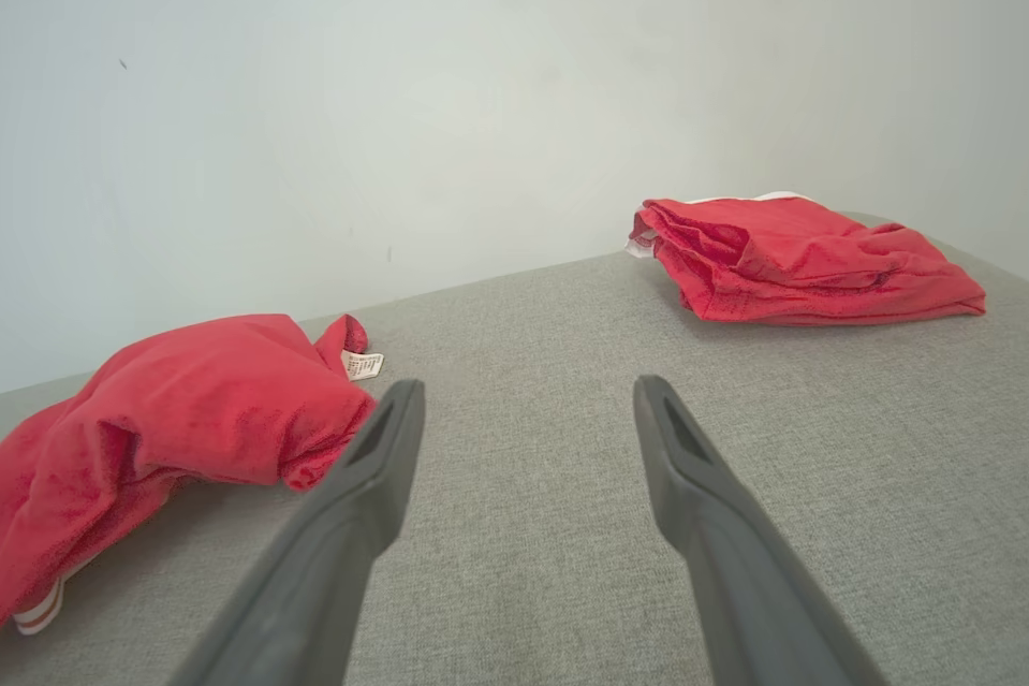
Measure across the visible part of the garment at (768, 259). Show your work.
Actual span ≈ 16.0 cm
Edge pixels: (658, 259), (945, 259)
Span in pixels = 945 - 658 = 287 px
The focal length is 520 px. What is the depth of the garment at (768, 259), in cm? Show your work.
Depth = focal length · actual span / span in pixels = 520 · 16.0 / 287 = 29.0 cm
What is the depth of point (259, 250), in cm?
59.2
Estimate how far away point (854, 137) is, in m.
0.590
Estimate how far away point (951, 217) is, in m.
0.644
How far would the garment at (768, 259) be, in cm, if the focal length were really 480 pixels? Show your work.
Depth = focal length · actual span / span in pixels = 480 · 16.0 / 287 = 26.8 cm
